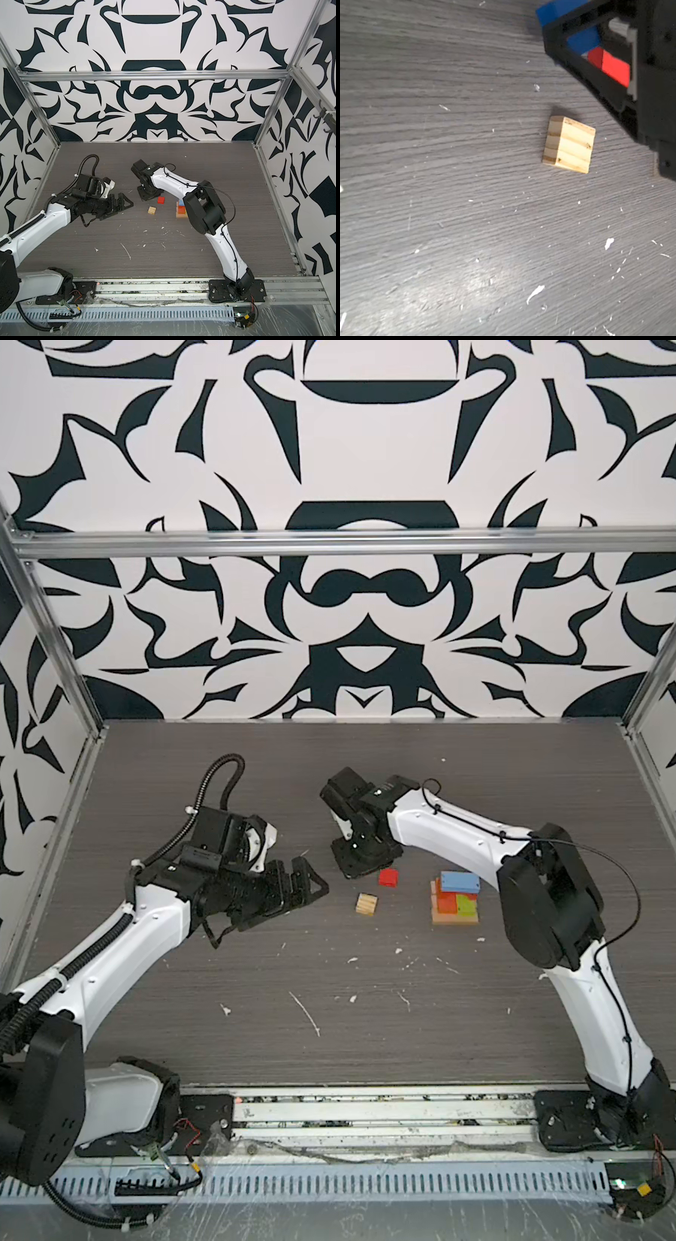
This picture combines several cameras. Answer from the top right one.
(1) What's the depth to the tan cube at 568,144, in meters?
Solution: 0.219 meters.
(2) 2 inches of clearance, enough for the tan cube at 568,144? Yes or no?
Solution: Yes.
